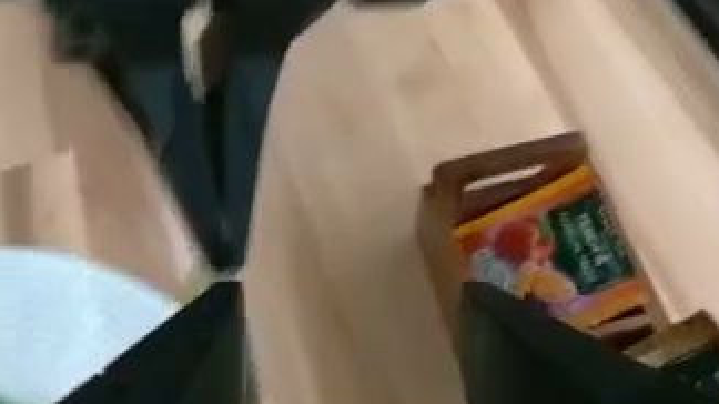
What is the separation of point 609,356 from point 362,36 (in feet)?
1.23

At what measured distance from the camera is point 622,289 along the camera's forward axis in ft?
1.00

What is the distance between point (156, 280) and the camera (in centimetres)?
35.5

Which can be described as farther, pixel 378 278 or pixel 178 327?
pixel 378 278

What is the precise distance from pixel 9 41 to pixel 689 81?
16.07 inches

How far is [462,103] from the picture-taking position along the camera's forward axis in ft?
1.34

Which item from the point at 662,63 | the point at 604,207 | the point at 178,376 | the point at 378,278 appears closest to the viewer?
the point at 178,376

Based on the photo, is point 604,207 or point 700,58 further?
point 700,58

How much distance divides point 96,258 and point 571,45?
0.29 m

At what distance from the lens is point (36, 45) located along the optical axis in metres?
0.43

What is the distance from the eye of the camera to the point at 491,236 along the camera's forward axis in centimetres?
33.6

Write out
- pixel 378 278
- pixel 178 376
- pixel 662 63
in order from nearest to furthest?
pixel 178 376
pixel 378 278
pixel 662 63

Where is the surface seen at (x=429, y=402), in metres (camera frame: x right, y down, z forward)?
(0.030, 0.090, 0.327)

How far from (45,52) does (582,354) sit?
42.9cm

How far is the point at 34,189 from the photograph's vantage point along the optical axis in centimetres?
38.4

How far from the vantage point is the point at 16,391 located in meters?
0.33

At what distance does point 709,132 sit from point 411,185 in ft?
0.53

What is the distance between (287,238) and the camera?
36.8cm

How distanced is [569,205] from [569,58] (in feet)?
0.43

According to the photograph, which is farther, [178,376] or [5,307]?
[5,307]

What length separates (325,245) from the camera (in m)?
0.37

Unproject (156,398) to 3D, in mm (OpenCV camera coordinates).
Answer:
(-19, 19, 67)

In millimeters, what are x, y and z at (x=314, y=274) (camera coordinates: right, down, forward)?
(-24, 36, 359)
